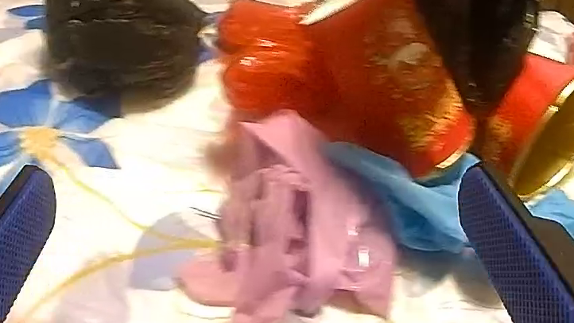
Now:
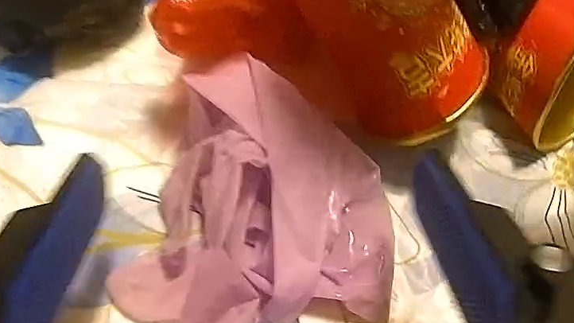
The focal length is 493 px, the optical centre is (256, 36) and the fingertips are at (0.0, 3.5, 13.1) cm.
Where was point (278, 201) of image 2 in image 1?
[316, 217]
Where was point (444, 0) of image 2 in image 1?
[442, 77]
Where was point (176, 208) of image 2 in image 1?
[234, 221]
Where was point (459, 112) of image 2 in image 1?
[449, 163]
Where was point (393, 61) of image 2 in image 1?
[401, 121]
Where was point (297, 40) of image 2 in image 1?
[328, 102]
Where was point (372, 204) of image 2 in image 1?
[381, 226]
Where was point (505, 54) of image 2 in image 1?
[487, 122]
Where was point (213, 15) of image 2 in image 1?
[268, 79]
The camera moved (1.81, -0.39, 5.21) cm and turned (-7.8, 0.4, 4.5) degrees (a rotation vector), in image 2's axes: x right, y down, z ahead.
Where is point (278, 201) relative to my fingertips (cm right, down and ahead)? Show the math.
Match in image 1: (316, 217)
Lens distortion: too large to triangulate
Depth by eye ≈ 12.4 cm
Right of the camera ≈ 0.6 cm
Down from the camera ≈ 4.3 cm
From the fingertips = (right, down, depth) - fingertips = (0.6, 4.3, 12.4) - (0.0, 3.5, 13.1) = (0.6, 0.8, -0.7) cm
Between the fingers? yes
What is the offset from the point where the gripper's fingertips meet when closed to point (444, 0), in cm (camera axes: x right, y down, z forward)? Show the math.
Match in image 1: (442, 77)
Lens distortion: small
With the camera's turn undone = (442, 77) rotated by (7.8, -0.4, -4.5) degrees = (438, -5)
Parallax in x = 438 - 444 = -6 px, too small to triangulate
Depth by eye ≈ 15.8 cm
Right of the camera ≈ 6.4 cm
Down from the camera ≈ -1.2 cm
From the fingertips = (right, down, depth) - fingertips = (6.4, -1.2, 15.8) - (0.0, 3.5, 13.1) = (6.4, -4.7, 2.7) cm
Between the fingers? no
